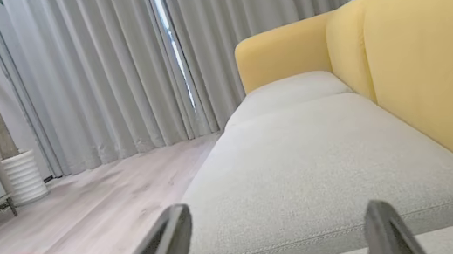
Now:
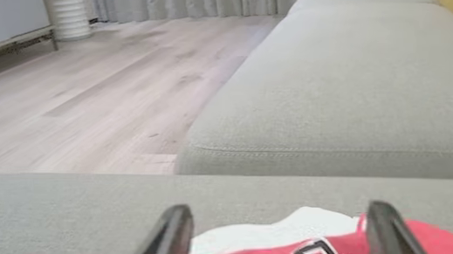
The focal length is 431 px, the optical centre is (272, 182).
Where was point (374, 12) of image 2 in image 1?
[296, 113]
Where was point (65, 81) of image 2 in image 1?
[29, 243]
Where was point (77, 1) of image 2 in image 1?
[29, 165]
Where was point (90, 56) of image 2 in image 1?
[50, 213]
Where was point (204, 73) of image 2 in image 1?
[162, 201]
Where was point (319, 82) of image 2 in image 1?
[253, 189]
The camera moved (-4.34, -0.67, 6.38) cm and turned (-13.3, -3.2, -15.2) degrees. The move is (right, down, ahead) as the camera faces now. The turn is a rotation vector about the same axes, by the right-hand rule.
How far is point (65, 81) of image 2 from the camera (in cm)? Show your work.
Same point in image 1: (29, 243)
Lens distortion: small
Corrected for the turn = (29, 243) rotated by (13.3, 3.2, 15.2) degrees = (63, 82)
Parallax in x = 63 - 65 = -2 px, too small to triangulate
Depth: about 216.6 cm
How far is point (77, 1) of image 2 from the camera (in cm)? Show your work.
Same point in image 1: (29, 165)
Lens distortion: small
Corrected for the turn = (29, 165) rotated by (13.3, 3.2, 15.2) degrees = (74, 2)
Parallax in x = 74 - 77 = -3 px, too small to triangulate
Depth: about 301.7 cm
